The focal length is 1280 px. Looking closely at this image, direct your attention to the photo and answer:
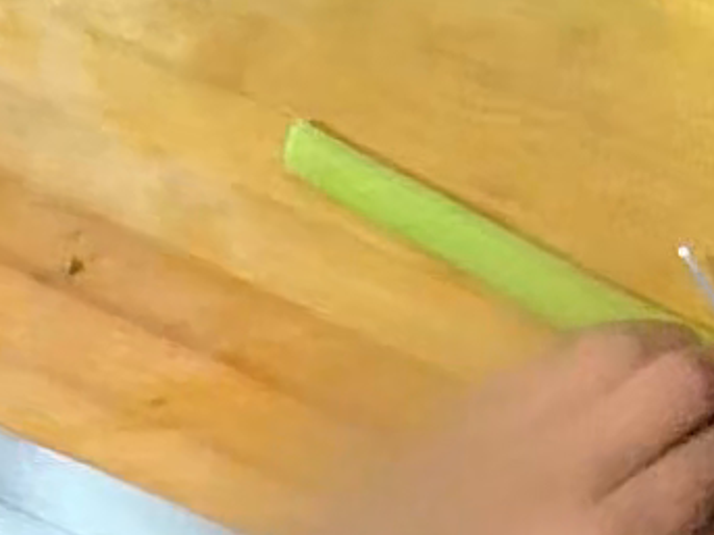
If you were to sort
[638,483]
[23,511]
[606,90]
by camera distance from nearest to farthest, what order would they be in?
[638,483] → [606,90] → [23,511]

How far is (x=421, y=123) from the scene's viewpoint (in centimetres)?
33.8

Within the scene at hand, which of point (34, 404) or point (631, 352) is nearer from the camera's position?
point (631, 352)

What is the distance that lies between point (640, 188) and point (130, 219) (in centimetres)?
13.4

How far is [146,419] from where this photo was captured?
350 mm

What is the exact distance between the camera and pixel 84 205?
1.134 ft

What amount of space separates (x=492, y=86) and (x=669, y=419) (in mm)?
106

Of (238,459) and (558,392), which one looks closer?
(558,392)

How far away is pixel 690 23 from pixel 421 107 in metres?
0.075

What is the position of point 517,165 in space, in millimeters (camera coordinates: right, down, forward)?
(42, -27, 339)

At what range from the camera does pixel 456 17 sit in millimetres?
338

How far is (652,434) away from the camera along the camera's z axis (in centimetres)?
28.0

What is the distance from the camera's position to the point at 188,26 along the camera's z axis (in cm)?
34.1

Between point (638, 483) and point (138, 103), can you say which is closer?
point (638, 483)

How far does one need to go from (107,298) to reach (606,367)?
0.134 meters

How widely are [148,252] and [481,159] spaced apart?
9.0cm

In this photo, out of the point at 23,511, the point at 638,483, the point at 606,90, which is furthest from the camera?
the point at 23,511

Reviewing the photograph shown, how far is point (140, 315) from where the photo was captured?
34.6cm

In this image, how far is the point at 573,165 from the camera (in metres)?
0.339

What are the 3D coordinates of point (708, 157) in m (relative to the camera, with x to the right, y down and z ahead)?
(0.094, -0.030, 0.335)

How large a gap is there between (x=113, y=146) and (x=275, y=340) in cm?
6.5

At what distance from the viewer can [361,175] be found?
337mm

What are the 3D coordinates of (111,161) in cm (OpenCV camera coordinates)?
(-6.3, -2.7, 34.6)
